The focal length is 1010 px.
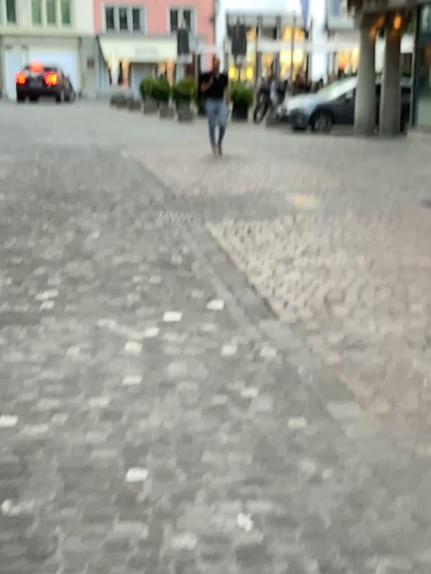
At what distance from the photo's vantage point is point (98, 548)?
9.36ft

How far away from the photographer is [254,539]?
291 cm

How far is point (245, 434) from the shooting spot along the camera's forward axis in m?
3.78

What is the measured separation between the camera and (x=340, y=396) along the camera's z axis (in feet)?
13.9

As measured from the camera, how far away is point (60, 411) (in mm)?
4017

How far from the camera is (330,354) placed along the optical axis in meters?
4.86
